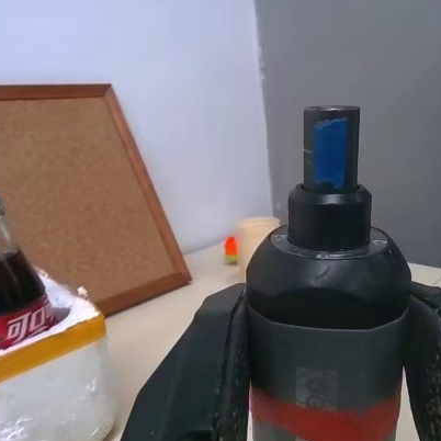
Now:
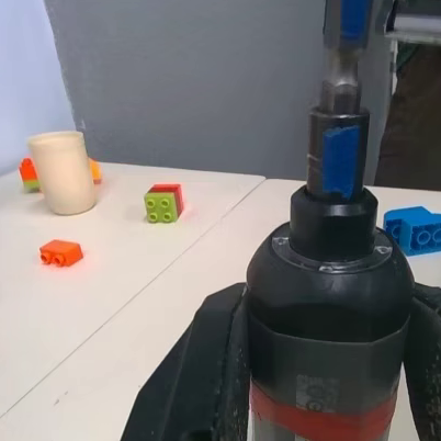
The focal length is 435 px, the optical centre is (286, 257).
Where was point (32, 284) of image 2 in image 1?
hidden
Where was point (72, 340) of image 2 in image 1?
hidden
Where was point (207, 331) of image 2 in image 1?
on the gripper
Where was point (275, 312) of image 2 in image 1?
on the gripper
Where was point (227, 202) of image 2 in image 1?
hidden
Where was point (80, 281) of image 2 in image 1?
hidden
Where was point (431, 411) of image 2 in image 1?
on the gripper
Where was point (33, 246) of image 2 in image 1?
hidden
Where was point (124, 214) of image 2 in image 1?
hidden
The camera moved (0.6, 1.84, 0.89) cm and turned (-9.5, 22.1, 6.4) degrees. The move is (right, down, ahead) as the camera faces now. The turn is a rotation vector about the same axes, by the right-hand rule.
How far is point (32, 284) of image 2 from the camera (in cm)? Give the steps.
Same point in image 1: hidden, so can't triangulate
Depth by eye ≈ 37.5 cm
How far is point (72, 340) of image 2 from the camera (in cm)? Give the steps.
Same point in image 1: hidden, so can't triangulate
Depth by eye ≈ 30.5 cm
